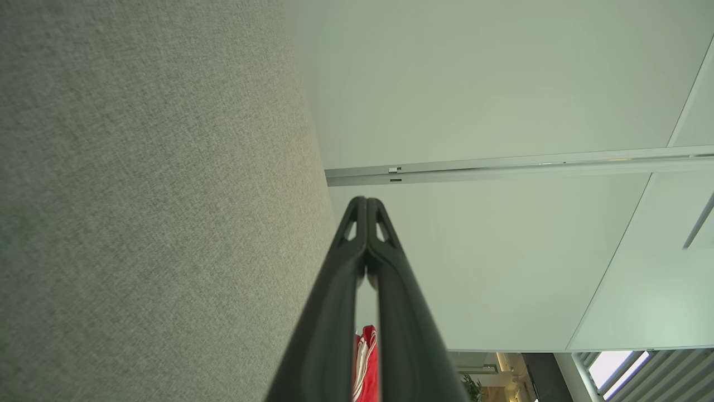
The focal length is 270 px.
What's the camera's distance to the spot at pixel [536, 204]? A rough figure will do. Tell me briefly.
Roughly 76 centimetres.
How much distance separates the camera from the spot at pixel [211, 36]? A rough figure will do. Tell me briefly.
Around 18 centimetres.
please estimate depth for the spot at pixel [114, 85]
A rough figure will do. Tell me briefly.
The spot at pixel [114, 85] sits about 12 centimetres away.
